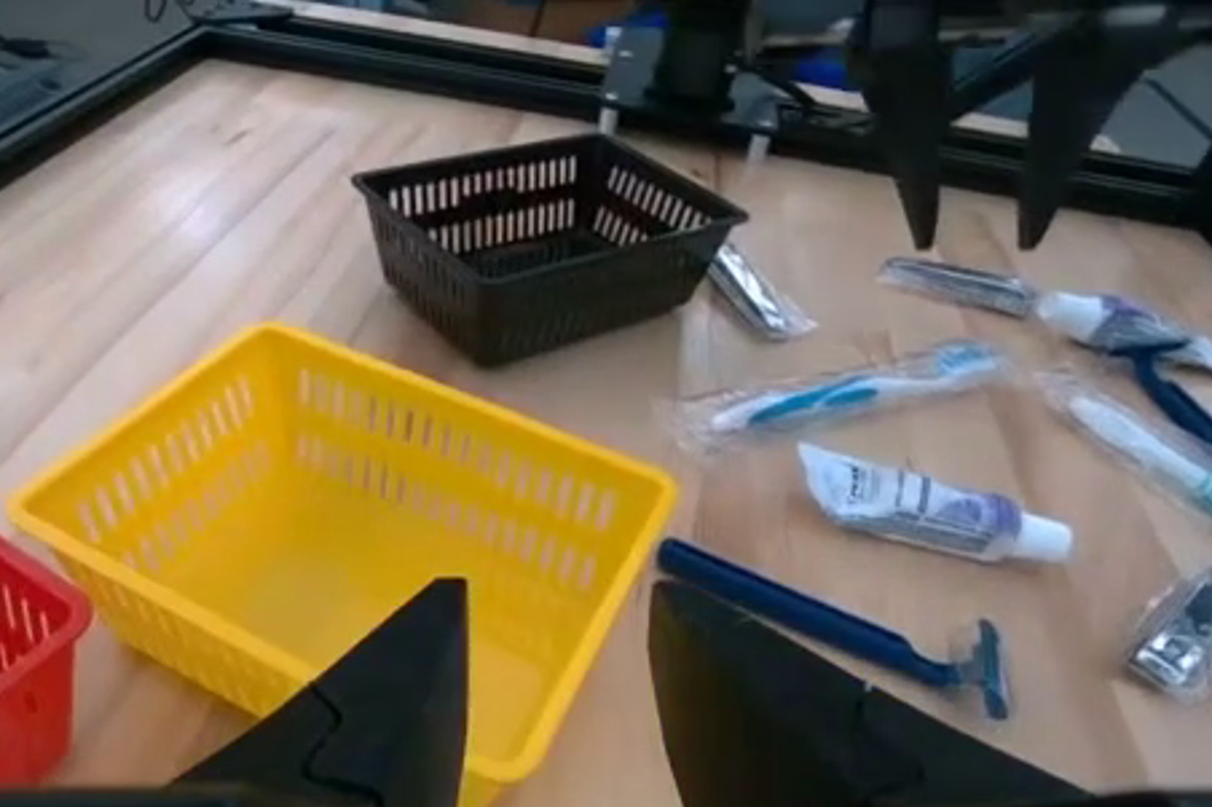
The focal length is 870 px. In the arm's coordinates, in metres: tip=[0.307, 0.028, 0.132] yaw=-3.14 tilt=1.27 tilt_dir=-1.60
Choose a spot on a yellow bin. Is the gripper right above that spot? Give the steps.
Yellow bin: pixel (344, 521)
Spot straight below the gripper: below the image
Offset right in the image ≈ -0.047 m
Offset up in the image ≈ 0.157 m
Image right, in the arm's axes = (cos(yaw), sin(yaw)) = (cos(-3.14), sin(-3.14)) = (-1.000, -0.002)
Image up, in the arm's axes = (-sin(yaw), cos(yaw)) = (0.002, -1.000)
Move = offset right × image right + offset up × image up = -0.047 × (-1.000, -0.002) + 0.157 × (0.002, -1.000) = (0.047, -0.157) m
Target = tip + move = (0.307, 0.028) + (0.047, -0.157) = (0.354, -0.129) m
Distance to move = √(0.047² + (-0.157)²) = 0.164 m
Lined up (within 0.02 m)? 0.164 ≥ 0.02, so no
